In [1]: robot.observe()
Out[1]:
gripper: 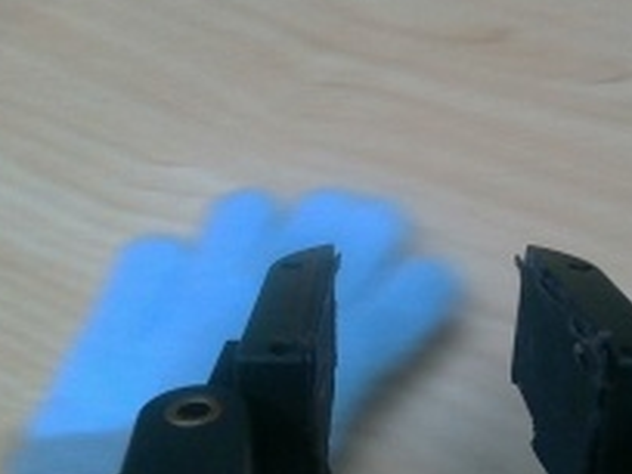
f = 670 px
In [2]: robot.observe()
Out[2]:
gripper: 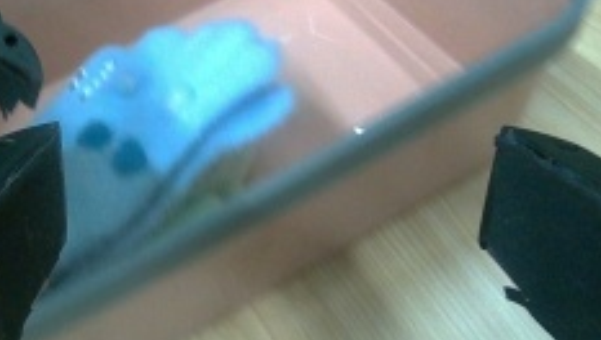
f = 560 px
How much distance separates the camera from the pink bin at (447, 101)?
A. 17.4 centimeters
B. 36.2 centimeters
A. 17.4 centimeters
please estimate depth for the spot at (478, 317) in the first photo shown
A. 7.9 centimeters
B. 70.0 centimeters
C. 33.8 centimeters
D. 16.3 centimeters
D. 16.3 centimeters
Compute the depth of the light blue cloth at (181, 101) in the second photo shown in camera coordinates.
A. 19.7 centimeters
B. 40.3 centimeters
A. 19.7 centimeters
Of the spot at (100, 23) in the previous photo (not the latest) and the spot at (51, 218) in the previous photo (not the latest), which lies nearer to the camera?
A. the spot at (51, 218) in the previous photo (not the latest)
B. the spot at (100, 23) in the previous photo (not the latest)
A. the spot at (51, 218) in the previous photo (not the latest)
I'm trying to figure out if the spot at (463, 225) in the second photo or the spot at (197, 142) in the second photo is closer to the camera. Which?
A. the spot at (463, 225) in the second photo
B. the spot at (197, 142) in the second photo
B. the spot at (197, 142) in the second photo
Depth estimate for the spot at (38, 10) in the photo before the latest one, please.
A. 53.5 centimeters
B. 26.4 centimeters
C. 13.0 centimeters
B. 26.4 centimeters
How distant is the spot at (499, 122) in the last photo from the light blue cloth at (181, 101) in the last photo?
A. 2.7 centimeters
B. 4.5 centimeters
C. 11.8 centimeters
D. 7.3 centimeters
C. 11.8 centimeters
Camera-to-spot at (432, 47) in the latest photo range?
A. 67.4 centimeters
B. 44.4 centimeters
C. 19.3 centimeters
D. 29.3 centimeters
D. 29.3 centimeters
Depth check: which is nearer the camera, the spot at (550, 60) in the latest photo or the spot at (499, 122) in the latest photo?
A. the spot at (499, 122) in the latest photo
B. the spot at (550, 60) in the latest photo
B. the spot at (550, 60) in the latest photo
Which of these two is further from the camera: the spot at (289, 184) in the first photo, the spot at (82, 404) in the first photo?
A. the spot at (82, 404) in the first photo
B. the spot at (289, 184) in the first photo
B. the spot at (289, 184) in the first photo
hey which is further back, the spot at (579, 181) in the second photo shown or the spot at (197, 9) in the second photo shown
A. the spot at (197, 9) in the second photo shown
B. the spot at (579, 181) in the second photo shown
A. the spot at (197, 9) in the second photo shown
